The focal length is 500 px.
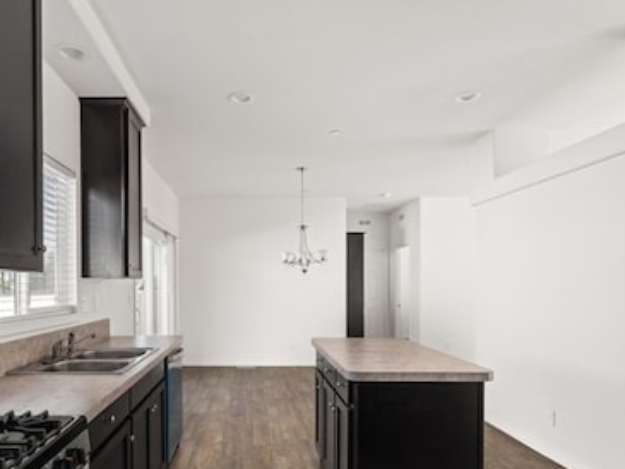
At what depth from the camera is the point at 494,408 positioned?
4968 millimetres

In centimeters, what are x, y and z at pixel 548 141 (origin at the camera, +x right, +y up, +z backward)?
(214, 85, -506)

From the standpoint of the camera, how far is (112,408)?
6.73ft

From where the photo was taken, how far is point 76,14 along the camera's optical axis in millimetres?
2308

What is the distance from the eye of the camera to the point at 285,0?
8.55 feet

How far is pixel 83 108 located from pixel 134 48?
66 cm

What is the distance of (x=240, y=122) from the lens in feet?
14.8

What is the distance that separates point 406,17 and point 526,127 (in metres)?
2.56

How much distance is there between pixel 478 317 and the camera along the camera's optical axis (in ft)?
17.4

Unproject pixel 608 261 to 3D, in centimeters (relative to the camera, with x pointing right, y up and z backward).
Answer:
(191, -19, -358)

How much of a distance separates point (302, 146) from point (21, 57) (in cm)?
364

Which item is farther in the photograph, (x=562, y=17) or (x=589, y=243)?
(x=589, y=243)

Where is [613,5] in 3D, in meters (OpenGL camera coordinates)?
(1.53, 1.17, -2.91)

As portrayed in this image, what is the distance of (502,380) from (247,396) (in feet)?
9.40

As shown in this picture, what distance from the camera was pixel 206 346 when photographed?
26.1 ft

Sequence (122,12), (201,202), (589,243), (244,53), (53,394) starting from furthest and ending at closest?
(201,202) > (589,243) > (244,53) > (122,12) > (53,394)

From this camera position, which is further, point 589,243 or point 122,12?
point 589,243

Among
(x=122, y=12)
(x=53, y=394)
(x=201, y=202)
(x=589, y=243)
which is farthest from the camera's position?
(x=201, y=202)

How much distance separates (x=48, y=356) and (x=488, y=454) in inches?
136

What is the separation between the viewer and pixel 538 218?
438cm

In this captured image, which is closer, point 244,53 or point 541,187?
point 244,53

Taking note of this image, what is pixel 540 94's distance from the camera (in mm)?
4139

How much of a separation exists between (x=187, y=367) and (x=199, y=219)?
239 cm
